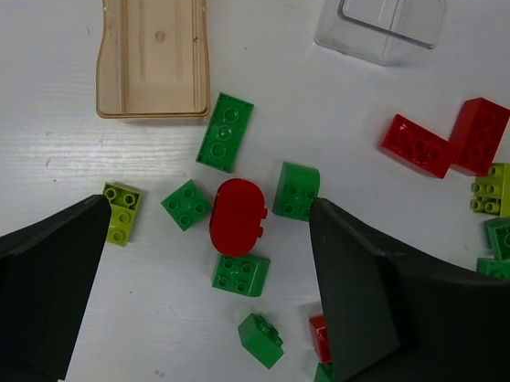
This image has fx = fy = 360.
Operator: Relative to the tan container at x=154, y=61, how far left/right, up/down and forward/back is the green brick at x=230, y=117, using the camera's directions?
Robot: right: 2.7 inches, down: 2.0 inches, back: 0.1 inches
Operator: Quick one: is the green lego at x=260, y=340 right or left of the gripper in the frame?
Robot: right
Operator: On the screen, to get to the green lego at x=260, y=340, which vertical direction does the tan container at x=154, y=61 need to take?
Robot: down
